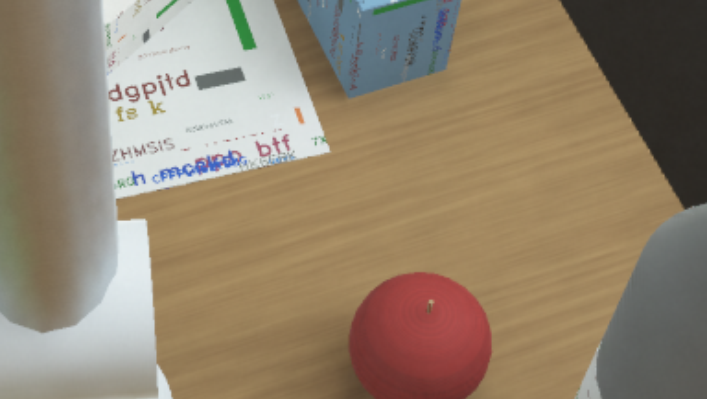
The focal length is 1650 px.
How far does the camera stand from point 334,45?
983 mm

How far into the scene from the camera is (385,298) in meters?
0.844

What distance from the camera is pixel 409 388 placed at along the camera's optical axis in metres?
0.833

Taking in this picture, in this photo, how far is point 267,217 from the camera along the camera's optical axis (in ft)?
3.080

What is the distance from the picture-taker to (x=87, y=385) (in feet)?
2.346

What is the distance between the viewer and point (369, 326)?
0.841m

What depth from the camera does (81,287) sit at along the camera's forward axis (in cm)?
68.8

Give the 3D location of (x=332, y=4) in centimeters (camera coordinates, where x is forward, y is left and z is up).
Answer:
(96.3, 1.2, 11.4)

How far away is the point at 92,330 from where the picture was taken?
70.2 centimetres

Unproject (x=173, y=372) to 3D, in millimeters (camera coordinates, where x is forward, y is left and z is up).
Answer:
(881, 96, -92)

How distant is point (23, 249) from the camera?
661 millimetres
